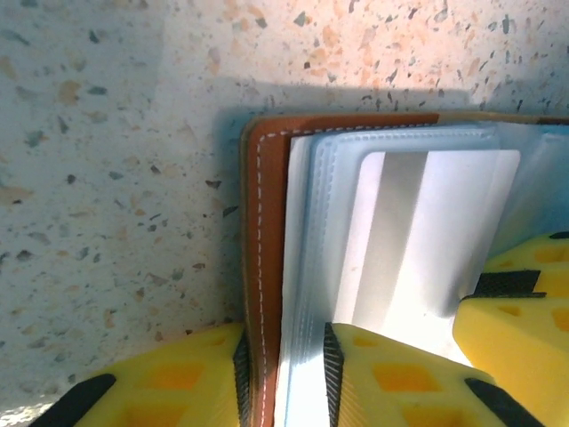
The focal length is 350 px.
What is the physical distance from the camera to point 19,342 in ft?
0.217

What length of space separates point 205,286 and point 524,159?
9.9 centimetres

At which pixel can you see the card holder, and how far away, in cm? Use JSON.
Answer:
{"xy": [265, 268], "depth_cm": 7.6}

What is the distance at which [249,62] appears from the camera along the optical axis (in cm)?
6.7

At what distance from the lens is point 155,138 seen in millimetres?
64

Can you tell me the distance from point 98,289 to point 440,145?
0.082 metres

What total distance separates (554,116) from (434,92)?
6.8cm

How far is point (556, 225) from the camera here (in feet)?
0.435

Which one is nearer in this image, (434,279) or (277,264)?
(277,264)

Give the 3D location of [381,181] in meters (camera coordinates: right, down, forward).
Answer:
(0.022, -0.007, 0.079)

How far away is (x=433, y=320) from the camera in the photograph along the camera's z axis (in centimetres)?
11.3

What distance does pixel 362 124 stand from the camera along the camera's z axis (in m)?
0.077

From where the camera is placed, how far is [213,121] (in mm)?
68

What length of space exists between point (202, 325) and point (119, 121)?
52 millimetres

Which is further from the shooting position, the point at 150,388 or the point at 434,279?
the point at 434,279

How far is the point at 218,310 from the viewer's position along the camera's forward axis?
87mm

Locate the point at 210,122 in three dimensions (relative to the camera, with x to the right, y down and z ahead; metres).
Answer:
(-0.015, -0.018, 0.068)

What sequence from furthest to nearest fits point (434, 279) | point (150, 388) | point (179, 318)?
point (434, 279), point (179, 318), point (150, 388)
